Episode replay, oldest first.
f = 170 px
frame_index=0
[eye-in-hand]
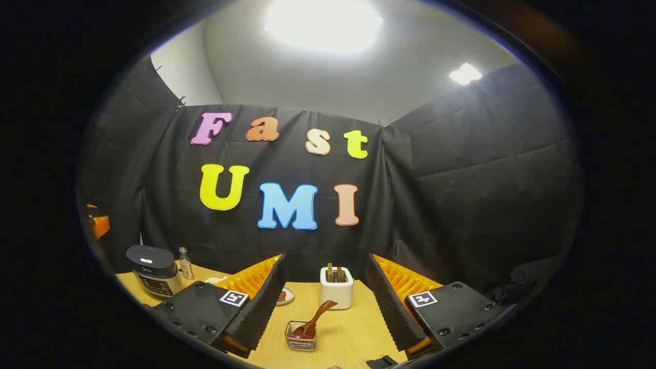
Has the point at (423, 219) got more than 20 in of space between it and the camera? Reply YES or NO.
YES.
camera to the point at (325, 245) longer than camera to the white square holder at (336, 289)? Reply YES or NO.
YES.
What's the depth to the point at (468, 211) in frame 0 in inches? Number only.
22.1
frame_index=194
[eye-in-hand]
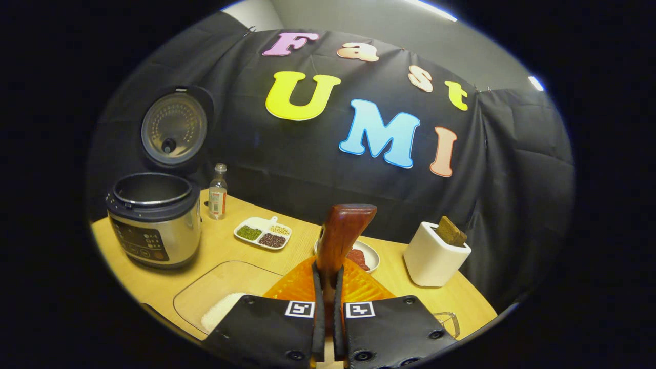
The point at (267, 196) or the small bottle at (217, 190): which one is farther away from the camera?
point at (267, 196)
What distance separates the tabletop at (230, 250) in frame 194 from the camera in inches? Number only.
13.1
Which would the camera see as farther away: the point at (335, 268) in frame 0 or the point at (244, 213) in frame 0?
point at (244, 213) in frame 0
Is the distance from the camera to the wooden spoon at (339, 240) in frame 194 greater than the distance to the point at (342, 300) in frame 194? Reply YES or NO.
YES.
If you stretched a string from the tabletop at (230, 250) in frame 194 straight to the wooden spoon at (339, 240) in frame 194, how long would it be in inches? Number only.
14.8
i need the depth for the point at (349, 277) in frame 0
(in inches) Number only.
21.6
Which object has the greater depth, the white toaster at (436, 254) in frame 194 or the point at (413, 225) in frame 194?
point at (413, 225) in frame 194
